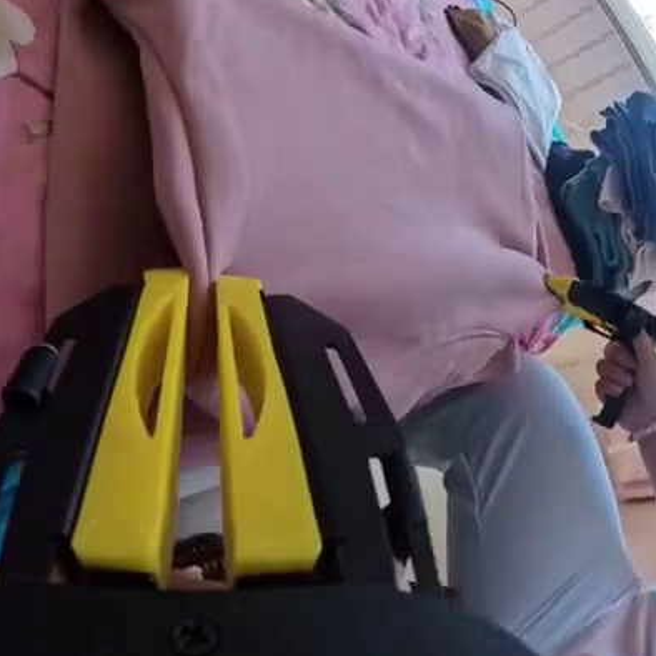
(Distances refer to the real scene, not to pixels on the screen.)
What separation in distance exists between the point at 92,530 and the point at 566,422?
559 millimetres

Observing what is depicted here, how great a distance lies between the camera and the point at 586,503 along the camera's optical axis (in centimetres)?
44.4

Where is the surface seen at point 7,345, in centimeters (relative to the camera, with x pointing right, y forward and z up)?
(-12.7, 15.8, -1.0)

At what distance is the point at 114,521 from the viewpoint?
62 millimetres

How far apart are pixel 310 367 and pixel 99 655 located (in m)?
0.064

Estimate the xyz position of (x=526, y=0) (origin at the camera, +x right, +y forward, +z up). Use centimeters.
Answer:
(83.1, 146.3, 117.9)

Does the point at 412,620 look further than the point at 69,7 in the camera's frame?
No

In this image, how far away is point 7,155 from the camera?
164mm

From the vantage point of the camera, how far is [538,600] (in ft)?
1.256

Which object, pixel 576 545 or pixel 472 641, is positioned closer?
pixel 472 641

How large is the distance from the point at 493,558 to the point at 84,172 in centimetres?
47.9

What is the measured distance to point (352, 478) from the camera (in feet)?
0.253

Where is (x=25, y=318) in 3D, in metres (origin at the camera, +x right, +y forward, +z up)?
(-0.122, 0.164, 0.001)

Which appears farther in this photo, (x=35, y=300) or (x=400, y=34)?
(x=400, y=34)

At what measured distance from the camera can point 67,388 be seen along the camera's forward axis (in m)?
0.077

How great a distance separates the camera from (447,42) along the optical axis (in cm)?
66.8

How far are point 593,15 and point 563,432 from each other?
1639 mm

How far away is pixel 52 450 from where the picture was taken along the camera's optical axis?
6.7cm

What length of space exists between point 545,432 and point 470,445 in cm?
8.8

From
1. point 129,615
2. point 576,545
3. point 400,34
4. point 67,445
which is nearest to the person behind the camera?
point 129,615

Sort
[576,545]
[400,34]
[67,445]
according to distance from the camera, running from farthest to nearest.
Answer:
[400,34] → [576,545] → [67,445]

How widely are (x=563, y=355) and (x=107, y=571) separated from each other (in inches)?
72.97

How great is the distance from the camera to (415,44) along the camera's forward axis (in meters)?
0.551
